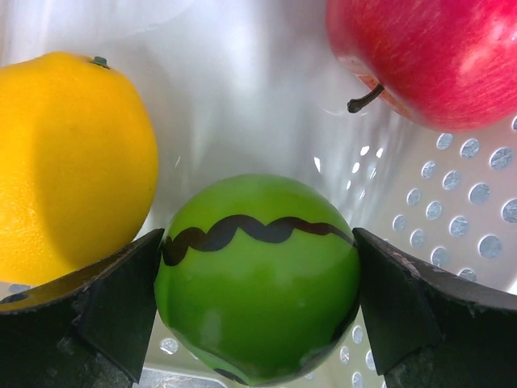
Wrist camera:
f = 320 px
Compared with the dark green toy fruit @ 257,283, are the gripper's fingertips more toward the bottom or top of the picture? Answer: Top
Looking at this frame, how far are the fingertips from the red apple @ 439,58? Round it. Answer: Around 10 cm
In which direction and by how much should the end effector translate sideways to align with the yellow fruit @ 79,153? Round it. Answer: Left: 6 cm
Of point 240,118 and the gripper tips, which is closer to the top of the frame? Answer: Point 240,118
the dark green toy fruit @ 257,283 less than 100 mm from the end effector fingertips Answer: Yes
